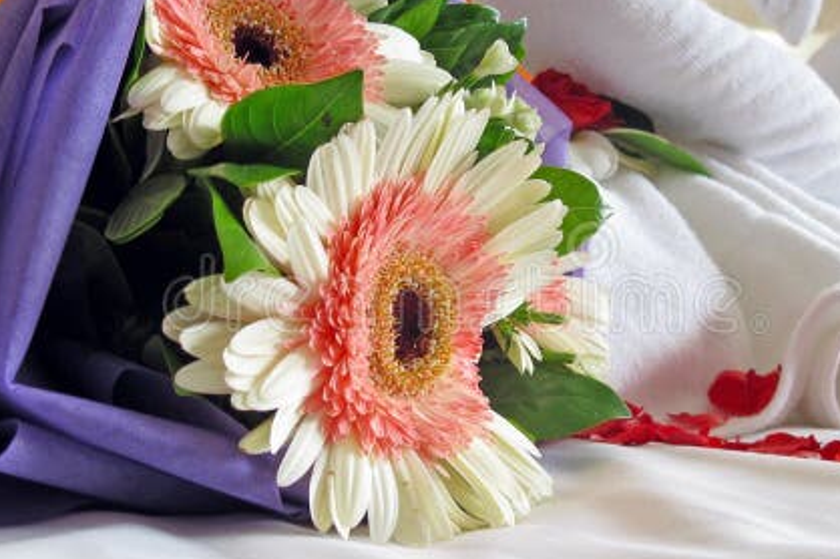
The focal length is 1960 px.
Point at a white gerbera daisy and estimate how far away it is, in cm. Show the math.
Position in the image: (386, 322)
Edges: (346, 531), (427, 101)
Size in pixels = √((427 − 346)² + (531 − 101)²) = 438 px
Actual size ≈ 11.1 cm
Distance from the camera = focal length × actual size / size in pixels = 1960 × 11.1 / 438 = 49.7 cm
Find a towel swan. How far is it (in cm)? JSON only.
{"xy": [728, 105], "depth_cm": 75.9}
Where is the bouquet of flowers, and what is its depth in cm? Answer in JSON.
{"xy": [348, 236], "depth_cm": 48.8}
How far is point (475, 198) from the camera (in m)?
0.512
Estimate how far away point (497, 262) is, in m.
0.513
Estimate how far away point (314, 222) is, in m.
0.483
